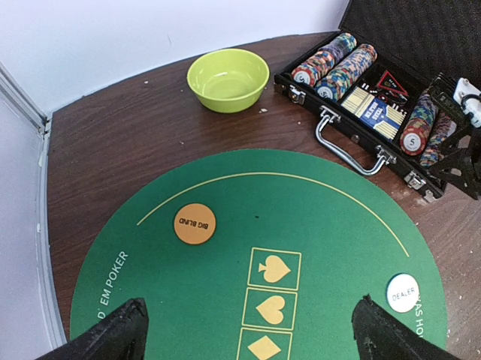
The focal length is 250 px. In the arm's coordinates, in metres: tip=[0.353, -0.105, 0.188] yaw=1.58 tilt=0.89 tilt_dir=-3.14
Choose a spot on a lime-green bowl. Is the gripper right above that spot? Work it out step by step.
Lime-green bowl: pixel (228, 79)
Spot straight below the gripper: (251, 307)
Gap right in the picture ≈ -0.035 m
Gap up in the picture ≈ 0.319 m
Picture right, in the arm's axes = (cos(yaw), sin(yaw)) = (cos(1.58), sin(1.58)) = (-0.009, 1.000)
Picture up, in the arm's axes = (-sin(yaw), cos(yaw)) = (-1.000, -0.009)
Move = gap right × picture right + gap up × picture up = -0.035 × (-0.009, 1.000) + 0.319 × (-1.000, -0.009) = (-0.319, -0.038) m
New position = tip + move = (0.353, -0.105) + (-0.319, -0.038) = (0.034, -0.143) m
Distance to move = √((-0.319)² + (-0.038)²) = 0.321 m
Lined up (within 0.02 m)? 0.321 ≥ 0.02, so no
